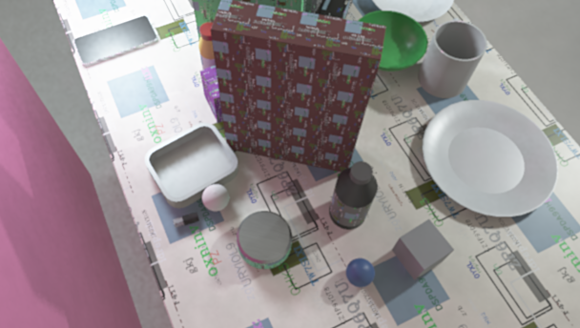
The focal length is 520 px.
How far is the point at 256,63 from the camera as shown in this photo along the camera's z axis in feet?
2.20

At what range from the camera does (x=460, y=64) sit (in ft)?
2.87

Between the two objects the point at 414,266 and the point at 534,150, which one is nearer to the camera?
the point at 414,266

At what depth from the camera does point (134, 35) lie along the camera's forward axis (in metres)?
1.00

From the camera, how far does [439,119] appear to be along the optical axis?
3.013ft

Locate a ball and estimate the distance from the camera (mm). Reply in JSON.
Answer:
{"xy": [216, 197], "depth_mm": 807}

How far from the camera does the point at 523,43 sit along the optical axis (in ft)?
7.33

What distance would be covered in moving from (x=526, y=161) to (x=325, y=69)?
45.0 cm

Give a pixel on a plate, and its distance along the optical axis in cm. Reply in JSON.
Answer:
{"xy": [490, 158], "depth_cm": 90.1}

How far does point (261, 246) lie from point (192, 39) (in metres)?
0.46

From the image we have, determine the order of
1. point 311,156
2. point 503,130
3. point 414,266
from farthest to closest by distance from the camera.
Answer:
point 503,130, point 311,156, point 414,266

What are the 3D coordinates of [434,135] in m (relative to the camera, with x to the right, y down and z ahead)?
(0.249, -0.049, 0.906)

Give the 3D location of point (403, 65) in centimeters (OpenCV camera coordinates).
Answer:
(21.4, -18.6, 98.0)

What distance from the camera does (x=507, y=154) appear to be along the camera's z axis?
906mm

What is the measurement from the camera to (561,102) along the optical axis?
6.874 ft

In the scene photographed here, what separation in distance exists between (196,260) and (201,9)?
42.1 cm

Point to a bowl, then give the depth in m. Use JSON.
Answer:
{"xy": [399, 39], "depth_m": 1.015}

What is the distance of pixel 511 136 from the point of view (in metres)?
0.92

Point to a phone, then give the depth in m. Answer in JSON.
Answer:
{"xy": [115, 40], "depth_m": 0.989}

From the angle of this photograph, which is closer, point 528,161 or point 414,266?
point 414,266

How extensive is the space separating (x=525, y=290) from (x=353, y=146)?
1.106 ft
